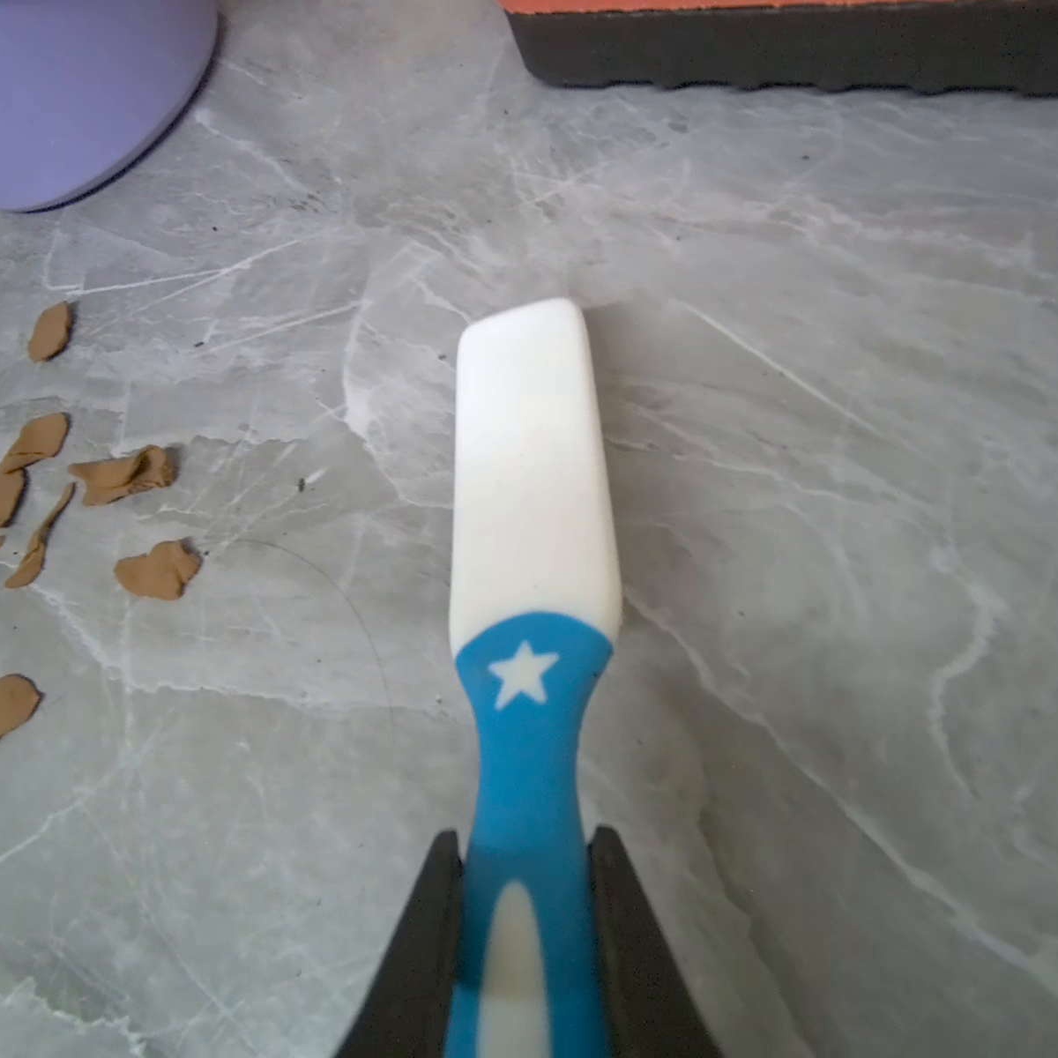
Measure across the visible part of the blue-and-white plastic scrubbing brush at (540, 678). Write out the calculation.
True span ≈ 2.4 cm
Opposite edges: (460, 678), (596, 679)
Apparent span = √((596 − 460)² + (679 − 678)²) = 136 px
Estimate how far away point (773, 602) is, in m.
0.14
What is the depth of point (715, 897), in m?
0.12
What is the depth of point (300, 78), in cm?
27.2
